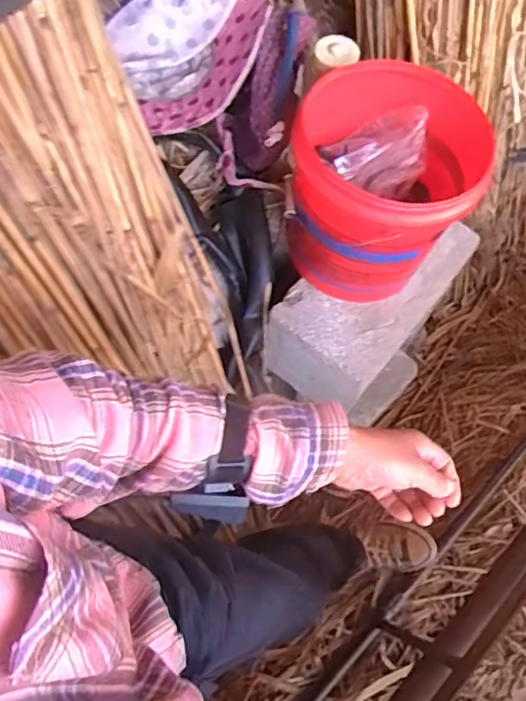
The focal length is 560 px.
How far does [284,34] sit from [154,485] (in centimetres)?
75.1

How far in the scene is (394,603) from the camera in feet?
4.005

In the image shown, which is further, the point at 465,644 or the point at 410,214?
the point at 465,644

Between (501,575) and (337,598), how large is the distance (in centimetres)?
35.8

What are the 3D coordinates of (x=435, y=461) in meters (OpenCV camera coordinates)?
(0.157, 0.101, 0.513)

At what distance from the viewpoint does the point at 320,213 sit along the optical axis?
0.782 m

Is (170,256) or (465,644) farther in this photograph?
(465,644)

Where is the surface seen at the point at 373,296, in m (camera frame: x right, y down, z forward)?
(0.182, -0.089, 0.925)

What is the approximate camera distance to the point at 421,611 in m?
1.237

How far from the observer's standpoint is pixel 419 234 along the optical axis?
2.439ft

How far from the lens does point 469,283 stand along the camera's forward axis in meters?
1.479

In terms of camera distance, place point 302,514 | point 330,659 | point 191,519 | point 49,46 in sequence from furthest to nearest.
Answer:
point 302,514, point 330,659, point 191,519, point 49,46

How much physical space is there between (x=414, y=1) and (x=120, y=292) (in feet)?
2.352

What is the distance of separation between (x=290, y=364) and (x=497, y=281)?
85.2 cm

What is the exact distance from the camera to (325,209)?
76.8 cm

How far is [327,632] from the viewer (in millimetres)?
1201

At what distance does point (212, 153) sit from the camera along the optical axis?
0.968 metres

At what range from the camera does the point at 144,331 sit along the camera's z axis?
2.285ft

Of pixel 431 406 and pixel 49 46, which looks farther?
pixel 431 406

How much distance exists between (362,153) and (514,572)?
789 mm

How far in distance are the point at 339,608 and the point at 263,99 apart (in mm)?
1022

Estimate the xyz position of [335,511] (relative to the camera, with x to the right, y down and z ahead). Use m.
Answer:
(0.166, 0.372, 1.300)

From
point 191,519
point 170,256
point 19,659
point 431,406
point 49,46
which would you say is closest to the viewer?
point 19,659
